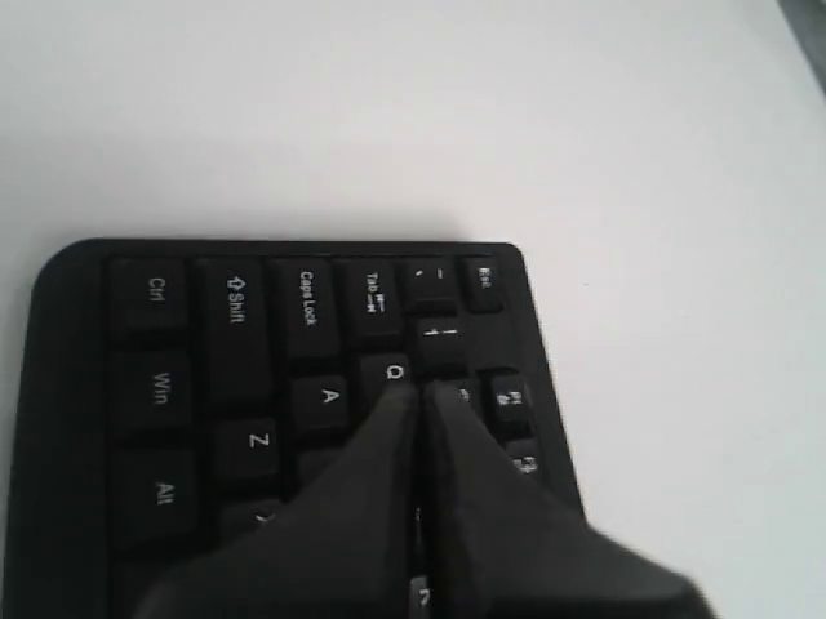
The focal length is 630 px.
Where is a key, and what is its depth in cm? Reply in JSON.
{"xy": [152, 482], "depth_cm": 14.3}
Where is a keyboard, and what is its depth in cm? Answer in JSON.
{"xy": [201, 374], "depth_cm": 15.6}
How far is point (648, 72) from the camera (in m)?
0.31
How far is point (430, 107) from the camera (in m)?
0.24
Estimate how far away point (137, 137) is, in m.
0.19
